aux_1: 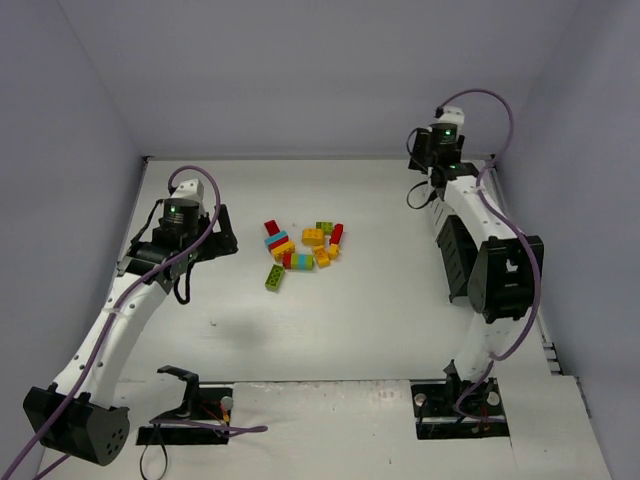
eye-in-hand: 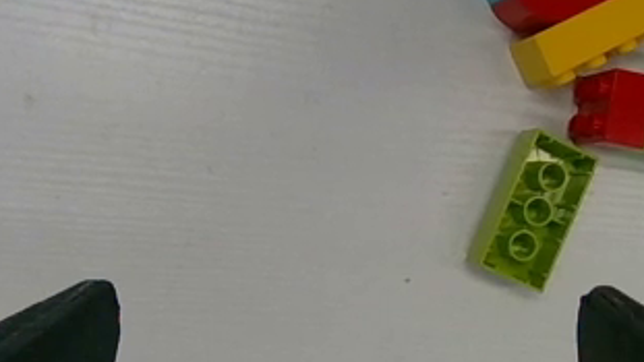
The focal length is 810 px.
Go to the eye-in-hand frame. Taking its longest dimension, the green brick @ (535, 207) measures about 63 mm.
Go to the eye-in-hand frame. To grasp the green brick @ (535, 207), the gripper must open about 35 mm.
